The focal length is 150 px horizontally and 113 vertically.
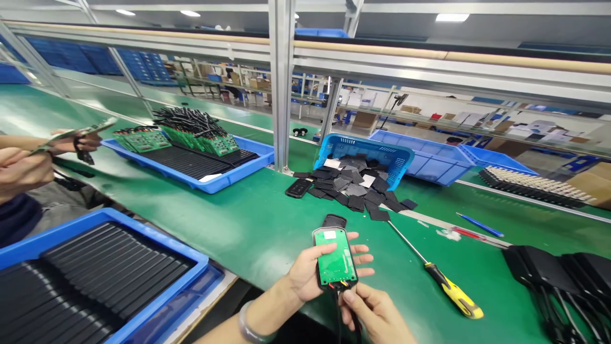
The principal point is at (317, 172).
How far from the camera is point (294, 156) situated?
0.825 m

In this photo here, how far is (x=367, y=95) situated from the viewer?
3.298 meters

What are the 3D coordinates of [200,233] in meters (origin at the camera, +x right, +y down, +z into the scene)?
(-0.295, 0.203, 0.382)

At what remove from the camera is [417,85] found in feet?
1.769

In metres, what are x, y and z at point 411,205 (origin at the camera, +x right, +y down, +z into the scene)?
(0.355, 0.162, 0.575)

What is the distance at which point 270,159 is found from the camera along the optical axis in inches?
25.87

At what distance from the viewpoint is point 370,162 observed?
27.25 inches

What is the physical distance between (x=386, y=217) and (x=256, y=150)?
26.43 inches

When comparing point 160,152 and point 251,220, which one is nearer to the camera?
point 251,220

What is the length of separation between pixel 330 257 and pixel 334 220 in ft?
0.671

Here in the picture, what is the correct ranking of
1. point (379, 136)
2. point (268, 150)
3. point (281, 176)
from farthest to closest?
point (379, 136) → point (268, 150) → point (281, 176)

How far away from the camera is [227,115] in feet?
15.854

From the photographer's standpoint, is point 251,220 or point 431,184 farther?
point 431,184

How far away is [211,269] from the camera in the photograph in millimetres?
387

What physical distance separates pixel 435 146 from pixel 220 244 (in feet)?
3.782

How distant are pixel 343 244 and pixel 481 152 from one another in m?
1.783

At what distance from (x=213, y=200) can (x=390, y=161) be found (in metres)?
0.707

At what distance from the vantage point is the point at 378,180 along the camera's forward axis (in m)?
0.634

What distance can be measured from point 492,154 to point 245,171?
6.411 feet

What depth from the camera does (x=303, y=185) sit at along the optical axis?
0.563 m

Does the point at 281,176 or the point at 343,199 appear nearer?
the point at 343,199

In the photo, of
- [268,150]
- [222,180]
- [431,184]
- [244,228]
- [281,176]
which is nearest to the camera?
[244,228]

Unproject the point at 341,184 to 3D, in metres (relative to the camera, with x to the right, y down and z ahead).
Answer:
(0.091, 0.060, 0.582)
